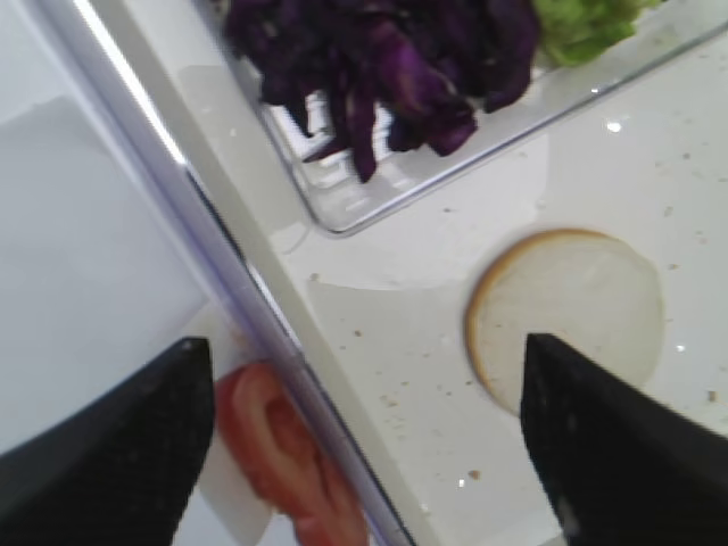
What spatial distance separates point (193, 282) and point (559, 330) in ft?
0.529

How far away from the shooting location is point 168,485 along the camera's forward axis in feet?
0.319

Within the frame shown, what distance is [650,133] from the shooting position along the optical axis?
0.253m

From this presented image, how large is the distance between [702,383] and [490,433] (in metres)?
0.119

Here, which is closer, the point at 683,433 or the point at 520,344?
the point at 683,433

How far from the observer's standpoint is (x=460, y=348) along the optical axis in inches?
10.18

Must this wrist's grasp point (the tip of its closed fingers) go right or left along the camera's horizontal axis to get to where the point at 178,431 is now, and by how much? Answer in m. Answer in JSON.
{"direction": "left", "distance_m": 0.034}

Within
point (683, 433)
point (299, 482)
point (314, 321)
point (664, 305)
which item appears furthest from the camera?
point (664, 305)

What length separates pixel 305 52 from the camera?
0.191 metres

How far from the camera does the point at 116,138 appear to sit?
0.206 meters

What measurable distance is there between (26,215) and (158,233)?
4.6cm

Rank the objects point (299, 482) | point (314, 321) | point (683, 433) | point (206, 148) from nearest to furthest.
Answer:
point (683, 433) < point (299, 482) < point (206, 148) < point (314, 321)

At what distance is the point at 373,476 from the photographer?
262 millimetres

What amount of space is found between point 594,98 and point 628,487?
0.201m

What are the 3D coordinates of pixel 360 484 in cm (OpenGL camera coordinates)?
(-0.3, -11.3, -26.7)

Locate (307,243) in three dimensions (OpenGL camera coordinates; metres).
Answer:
(-0.024, 0.001, -0.231)

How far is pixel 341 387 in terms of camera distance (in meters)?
0.251

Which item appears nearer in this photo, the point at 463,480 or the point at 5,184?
the point at 5,184

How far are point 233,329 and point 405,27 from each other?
13.7 cm

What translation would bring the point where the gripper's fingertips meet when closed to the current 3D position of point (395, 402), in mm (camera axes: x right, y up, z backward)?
(13, -44, -138)

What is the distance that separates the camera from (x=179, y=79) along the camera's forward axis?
204 millimetres

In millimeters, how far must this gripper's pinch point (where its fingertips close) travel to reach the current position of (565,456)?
42

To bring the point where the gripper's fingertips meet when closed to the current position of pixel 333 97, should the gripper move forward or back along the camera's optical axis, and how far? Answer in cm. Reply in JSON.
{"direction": "forward", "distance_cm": 8.3}

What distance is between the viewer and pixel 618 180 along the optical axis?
0.255 meters

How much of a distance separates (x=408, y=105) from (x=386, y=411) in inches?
5.48

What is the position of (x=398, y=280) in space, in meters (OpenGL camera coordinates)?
(0.015, -0.015, -0.243)

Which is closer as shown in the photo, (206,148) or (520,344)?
(206,148)
